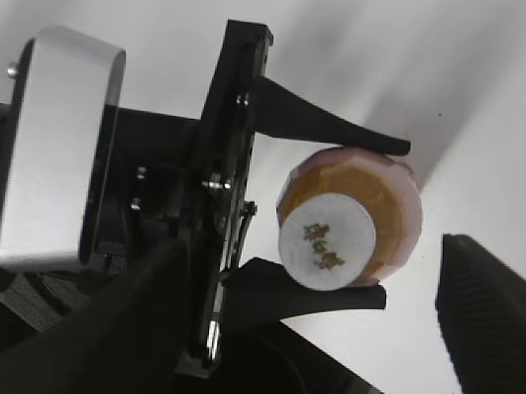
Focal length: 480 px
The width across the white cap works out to 3.2 cm.
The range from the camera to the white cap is 15.1 cm.
